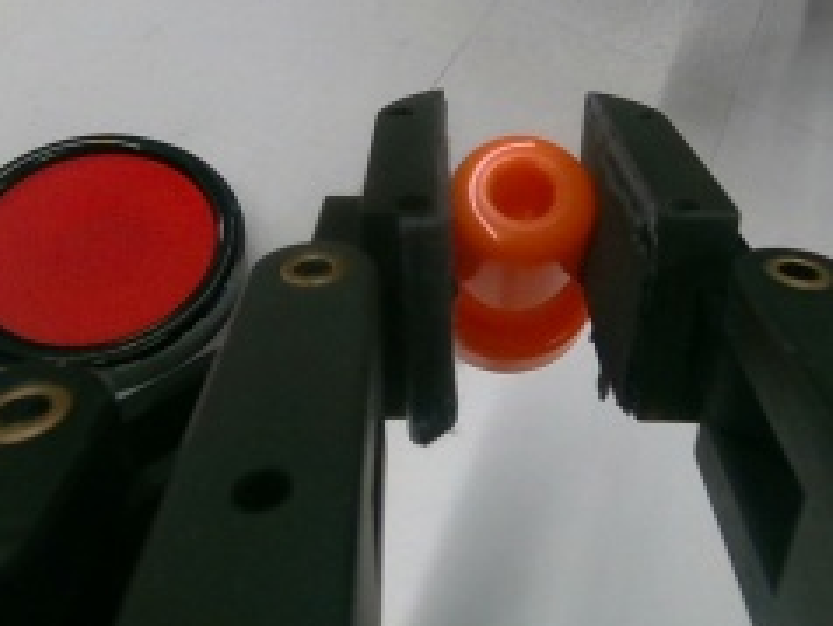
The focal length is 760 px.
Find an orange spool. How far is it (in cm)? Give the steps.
Position in the image: (519, 187)
Endpoints: (523, 138), (523, 368)
Size in the image = 368 - 138 = 230 px
Actual size ~ 3.1 cm
Depth = focal length * actual size / size in the image = 760 * 3.1 / 230 = 10.2 cm
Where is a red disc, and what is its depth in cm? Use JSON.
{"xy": [92, 246], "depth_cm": 18.1}
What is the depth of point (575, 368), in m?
0.197
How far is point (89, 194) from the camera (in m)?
0.189
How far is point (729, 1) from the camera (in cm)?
30.3
